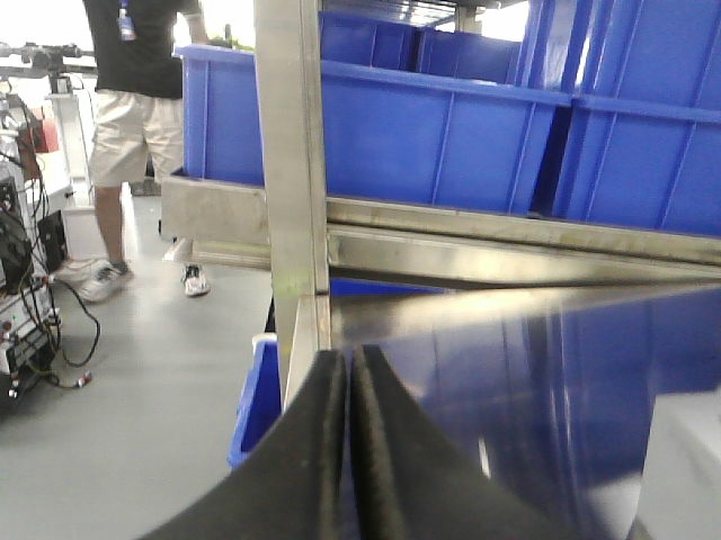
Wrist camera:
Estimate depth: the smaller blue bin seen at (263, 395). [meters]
Looks like 1.08 m.

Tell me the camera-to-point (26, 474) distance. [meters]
Close to 1.58 m.

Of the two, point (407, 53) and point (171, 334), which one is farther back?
That would be point (171, 334).

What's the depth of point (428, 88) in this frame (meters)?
The camera is 0.67 m from point (428, 88).

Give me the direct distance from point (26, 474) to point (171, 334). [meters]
About 0.77 m.

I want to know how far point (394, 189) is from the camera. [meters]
Depth: 0.71 m.

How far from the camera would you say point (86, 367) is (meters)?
Maybe 2.11 m.

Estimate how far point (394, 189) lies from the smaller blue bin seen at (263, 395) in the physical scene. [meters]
Straight line: 0.56 m.

